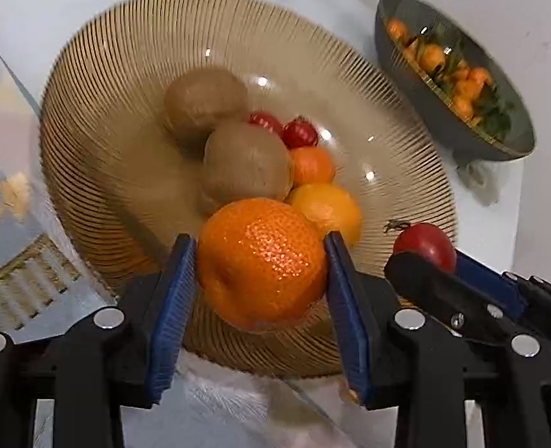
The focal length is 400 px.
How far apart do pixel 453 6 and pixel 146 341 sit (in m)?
0.613

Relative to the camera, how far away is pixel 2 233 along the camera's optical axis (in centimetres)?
17.9

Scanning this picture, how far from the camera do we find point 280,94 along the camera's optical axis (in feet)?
1.035

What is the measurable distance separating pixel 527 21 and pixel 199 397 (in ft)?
1.991

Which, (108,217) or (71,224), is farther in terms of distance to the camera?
(108,217)

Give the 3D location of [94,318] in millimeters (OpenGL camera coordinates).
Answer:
(-39, -22, -81)

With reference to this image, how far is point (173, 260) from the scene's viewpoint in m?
0.105

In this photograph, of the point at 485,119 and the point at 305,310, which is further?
the point at 485,119

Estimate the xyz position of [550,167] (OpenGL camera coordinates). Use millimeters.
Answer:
(468, 72, -558)

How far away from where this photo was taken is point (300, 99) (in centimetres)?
31.9

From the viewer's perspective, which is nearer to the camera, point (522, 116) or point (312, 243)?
point (312, 243)

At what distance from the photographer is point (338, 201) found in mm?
247

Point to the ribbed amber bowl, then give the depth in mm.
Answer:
(102, 145), 224 mm

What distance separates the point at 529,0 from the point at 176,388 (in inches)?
24.30

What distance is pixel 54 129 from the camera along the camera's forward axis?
16.9cm

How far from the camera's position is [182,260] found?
106 millimetres

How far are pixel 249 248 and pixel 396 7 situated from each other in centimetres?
47.0

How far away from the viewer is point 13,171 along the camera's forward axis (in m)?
0.194
